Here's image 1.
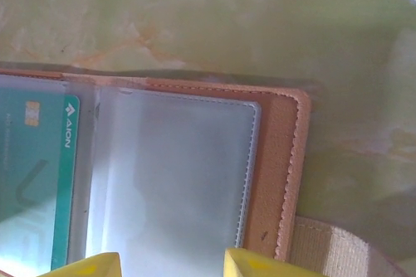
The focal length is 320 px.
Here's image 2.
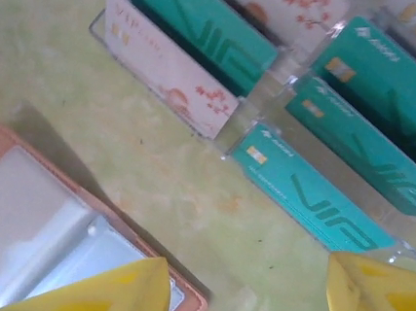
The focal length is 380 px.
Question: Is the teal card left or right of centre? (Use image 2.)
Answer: right

